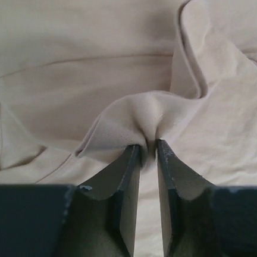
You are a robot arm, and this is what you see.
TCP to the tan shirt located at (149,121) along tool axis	6 mm
